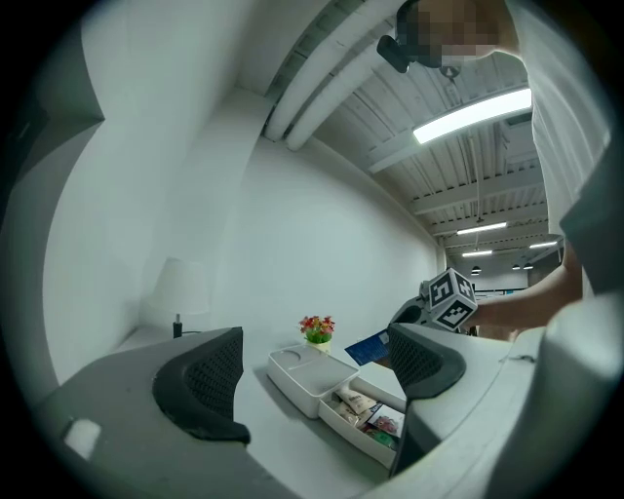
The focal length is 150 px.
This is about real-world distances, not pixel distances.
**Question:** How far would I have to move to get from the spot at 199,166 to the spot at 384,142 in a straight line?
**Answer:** Approximately 83.3 in.

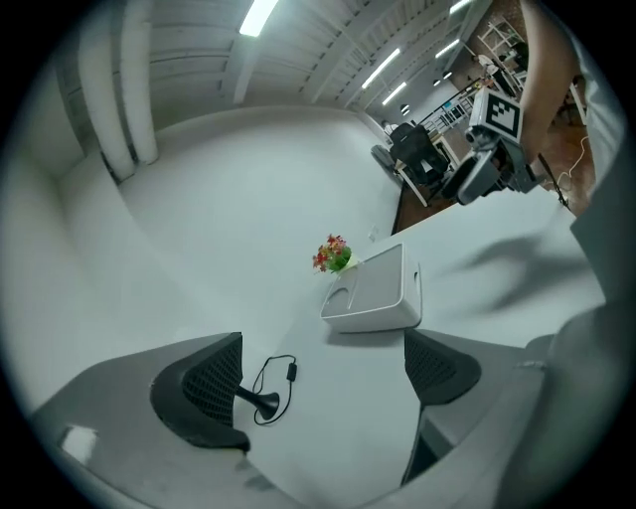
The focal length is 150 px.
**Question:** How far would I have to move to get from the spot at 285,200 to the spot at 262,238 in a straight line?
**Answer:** Approximately 17.1 in.

